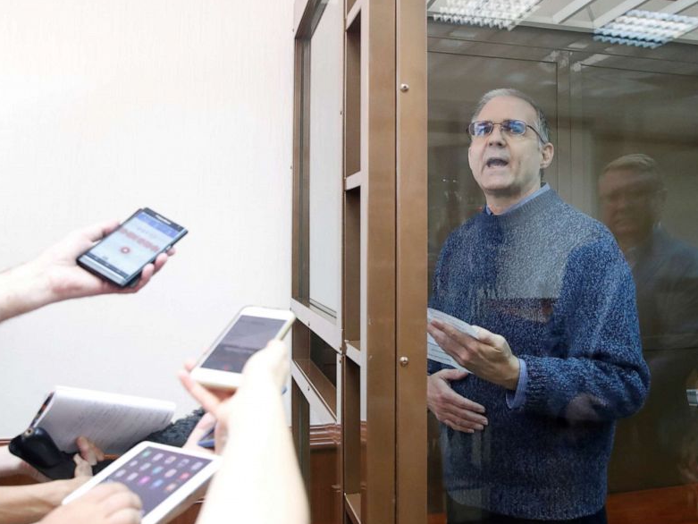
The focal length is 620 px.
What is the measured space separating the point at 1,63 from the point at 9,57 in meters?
0.02

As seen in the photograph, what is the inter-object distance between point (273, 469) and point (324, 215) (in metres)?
0.94

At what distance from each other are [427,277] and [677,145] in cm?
46

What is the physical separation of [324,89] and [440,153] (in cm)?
52

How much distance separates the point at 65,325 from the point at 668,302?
1398mm

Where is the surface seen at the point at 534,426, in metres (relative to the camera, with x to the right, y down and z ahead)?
(0.27, 0.24, 0.89)

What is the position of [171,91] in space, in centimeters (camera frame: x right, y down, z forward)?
(-47, -45, 165)

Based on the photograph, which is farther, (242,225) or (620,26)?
(242,225)

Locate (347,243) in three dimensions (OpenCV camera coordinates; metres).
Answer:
(0.00, -0.03, 1.06)

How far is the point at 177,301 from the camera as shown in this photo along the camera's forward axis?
1.67m

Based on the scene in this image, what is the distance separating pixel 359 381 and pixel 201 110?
3.16ft

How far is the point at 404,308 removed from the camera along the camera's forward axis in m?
0.90

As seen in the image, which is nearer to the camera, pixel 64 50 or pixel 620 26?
pixel 620 26

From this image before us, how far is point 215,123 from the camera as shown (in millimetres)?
1672

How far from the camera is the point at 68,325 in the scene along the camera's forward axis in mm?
1615

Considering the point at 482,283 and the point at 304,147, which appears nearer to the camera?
the point at 482,283

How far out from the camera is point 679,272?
96cm

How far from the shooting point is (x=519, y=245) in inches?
34.8

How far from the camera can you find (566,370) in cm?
87

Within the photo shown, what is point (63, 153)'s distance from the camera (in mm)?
1604

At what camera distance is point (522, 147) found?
0.90 meters
